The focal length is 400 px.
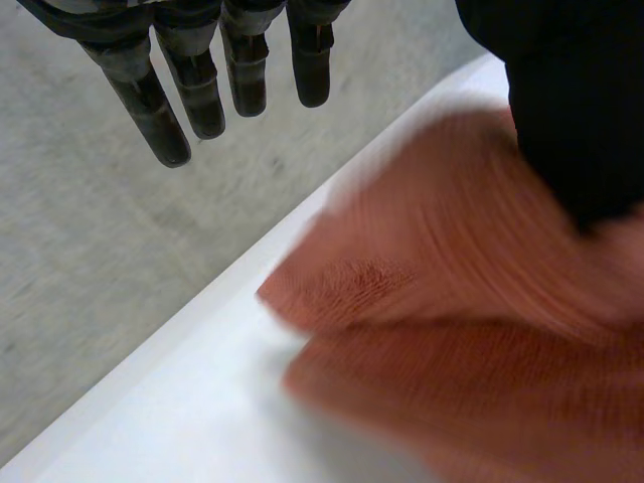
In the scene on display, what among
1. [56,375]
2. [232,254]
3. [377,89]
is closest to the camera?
[56,375]

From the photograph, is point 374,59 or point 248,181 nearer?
point 248,181

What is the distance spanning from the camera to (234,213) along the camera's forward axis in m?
0.628

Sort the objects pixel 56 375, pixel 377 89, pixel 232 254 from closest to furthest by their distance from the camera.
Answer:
pixel 56 375 → pixel 232 254 → pixel 377 89

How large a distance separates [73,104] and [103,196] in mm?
130

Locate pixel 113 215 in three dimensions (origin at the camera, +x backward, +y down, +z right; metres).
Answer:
(-0.538, -0.040, -0.287)

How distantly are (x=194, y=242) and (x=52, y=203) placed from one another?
18.5 cm

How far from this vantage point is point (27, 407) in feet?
1.539

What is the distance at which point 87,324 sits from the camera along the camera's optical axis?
509 mm

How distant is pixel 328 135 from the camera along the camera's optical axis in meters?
0.736

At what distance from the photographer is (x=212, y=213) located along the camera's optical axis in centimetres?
61.0

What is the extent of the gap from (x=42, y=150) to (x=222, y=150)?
0.782 feet

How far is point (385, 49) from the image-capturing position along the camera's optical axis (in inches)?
32.88

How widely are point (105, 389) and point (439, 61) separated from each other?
922mm

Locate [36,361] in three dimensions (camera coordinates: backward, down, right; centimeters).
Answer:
(-47.8, 14.3, -35.0)

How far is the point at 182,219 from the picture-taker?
1.921 feet

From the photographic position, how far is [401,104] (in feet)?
2.779

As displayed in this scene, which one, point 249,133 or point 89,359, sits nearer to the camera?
point 89,359

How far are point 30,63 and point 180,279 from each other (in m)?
0.339

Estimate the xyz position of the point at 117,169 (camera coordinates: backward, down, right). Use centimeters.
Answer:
(-54.6, -10.5, -28.6)

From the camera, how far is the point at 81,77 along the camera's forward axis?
0.534 meters

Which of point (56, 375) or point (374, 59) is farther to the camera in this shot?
point (374, 59)

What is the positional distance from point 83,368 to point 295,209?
1.259 feet
